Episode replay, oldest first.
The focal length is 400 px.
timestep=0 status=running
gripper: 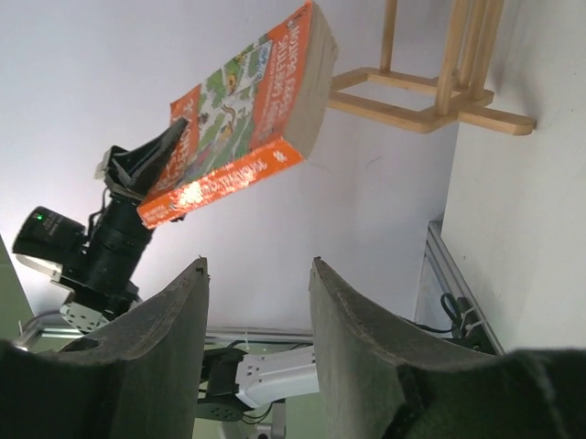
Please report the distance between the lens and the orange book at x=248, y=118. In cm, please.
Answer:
28.3
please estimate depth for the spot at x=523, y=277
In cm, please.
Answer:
42.7
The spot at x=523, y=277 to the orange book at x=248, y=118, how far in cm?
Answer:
33.5
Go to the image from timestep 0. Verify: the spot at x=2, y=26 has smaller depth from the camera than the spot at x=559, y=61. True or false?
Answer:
False
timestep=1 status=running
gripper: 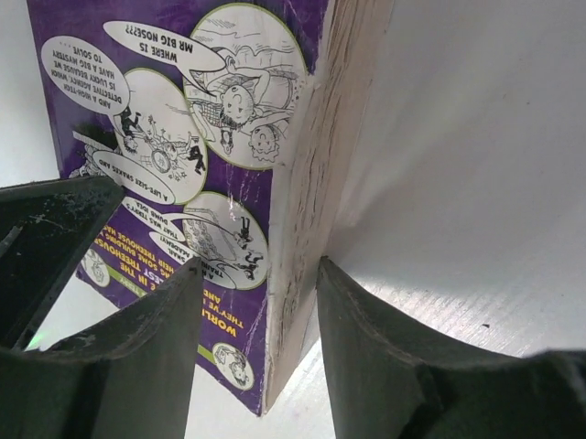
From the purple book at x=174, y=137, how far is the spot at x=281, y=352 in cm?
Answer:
9.0
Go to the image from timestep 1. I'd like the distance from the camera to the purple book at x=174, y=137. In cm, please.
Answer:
12.7
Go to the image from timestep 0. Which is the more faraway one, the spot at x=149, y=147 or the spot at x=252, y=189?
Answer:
spot at x=252, y=189
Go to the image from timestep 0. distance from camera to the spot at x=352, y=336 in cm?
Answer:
8.1
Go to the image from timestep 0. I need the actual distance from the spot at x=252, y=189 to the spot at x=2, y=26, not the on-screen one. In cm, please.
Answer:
50.9
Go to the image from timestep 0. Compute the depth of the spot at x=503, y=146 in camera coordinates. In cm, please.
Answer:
47.7
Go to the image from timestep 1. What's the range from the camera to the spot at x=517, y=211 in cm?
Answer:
11.0
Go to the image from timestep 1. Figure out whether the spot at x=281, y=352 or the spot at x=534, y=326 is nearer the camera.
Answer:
spot at x=534, y=326
